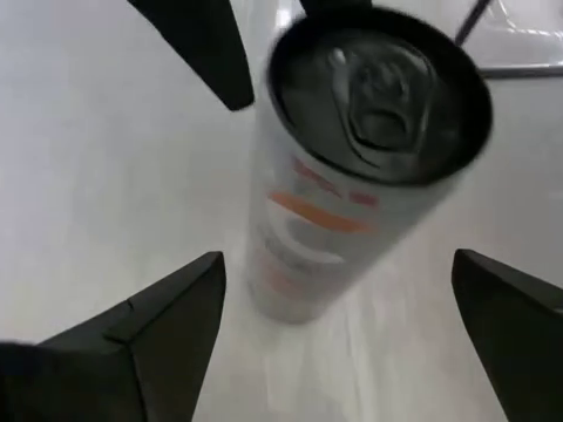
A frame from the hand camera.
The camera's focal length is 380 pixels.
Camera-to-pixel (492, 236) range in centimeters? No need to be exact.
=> 26
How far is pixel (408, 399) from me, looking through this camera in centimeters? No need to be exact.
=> 21
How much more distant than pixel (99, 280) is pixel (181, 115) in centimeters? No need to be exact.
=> 6
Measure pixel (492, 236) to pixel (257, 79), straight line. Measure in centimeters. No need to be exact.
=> 21
